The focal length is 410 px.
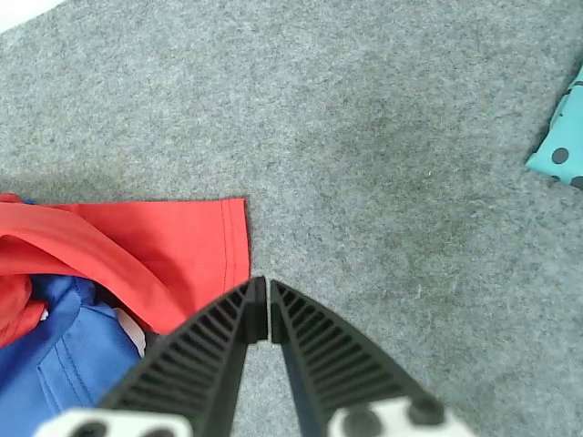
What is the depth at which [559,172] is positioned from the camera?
284 millimetres

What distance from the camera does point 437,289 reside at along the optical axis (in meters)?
0.29

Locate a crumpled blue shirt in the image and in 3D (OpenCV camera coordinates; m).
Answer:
[64,365], at (-0.140, 0.091, 0.257)

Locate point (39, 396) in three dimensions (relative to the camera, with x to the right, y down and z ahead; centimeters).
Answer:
(-15.4, 10.9, 25.3)

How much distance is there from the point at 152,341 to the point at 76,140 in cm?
18.4

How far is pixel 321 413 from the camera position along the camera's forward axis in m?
0.08

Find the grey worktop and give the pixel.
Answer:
(392, 137)

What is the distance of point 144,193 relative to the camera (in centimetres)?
33.9

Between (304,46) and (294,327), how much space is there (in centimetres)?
28.8

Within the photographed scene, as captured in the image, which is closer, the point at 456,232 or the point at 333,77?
the point at 456,232

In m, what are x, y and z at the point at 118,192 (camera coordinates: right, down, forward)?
(-0.142, -0.022, 0.342)

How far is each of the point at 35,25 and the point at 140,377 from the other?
1.372 feet

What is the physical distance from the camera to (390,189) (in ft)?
1.02

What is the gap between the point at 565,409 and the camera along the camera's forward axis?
0.27 meters

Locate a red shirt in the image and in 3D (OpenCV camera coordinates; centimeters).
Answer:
[174, 247], at (-9.0, 2.1, 32.0)

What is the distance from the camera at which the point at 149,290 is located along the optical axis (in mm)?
283

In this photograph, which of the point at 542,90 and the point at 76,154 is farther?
the point at 76,154

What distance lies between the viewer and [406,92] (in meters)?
0.32

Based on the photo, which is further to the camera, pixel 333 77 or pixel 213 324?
pixel 333 77

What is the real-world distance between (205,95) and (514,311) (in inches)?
11.35
